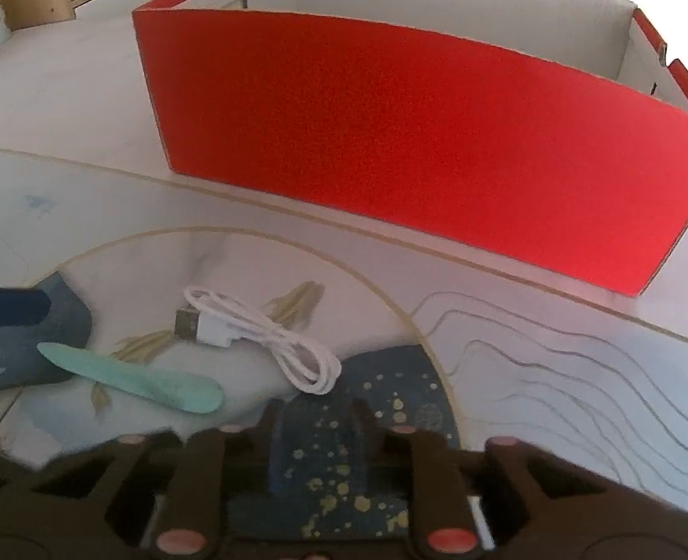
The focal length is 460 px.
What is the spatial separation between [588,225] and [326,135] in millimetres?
127

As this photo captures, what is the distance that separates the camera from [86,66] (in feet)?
1.301

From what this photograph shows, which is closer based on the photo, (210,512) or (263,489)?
(210,512)

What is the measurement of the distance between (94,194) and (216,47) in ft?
0.433

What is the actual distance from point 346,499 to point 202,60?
19.9cm

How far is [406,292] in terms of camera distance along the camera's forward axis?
20.8 centimetres

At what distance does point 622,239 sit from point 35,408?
276 mm

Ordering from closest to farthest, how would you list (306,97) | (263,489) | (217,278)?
(263,489) → (306,97) → (217,278)

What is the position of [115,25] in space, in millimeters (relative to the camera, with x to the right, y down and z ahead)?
(-301, -344, 485)

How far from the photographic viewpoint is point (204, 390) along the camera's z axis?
16.9 centimetres

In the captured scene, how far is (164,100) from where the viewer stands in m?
0.219

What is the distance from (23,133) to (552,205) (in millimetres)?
404

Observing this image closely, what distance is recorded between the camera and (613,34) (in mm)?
269

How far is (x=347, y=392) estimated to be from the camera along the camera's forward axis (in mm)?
176

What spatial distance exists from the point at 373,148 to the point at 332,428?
4.81 inches

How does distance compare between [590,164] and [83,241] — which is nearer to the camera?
[590,164]

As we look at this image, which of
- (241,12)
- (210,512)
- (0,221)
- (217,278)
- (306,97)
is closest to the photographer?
(210,512)

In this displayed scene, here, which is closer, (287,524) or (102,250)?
(287,524)

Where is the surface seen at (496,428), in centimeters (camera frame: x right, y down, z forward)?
(6.0, 5.8, 16.6)

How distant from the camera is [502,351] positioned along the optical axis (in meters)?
0.188

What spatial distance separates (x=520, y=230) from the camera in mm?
203

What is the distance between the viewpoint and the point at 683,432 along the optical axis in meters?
0.159

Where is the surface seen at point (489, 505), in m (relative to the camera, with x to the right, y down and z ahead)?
(0.029, 0.044, 0.078)
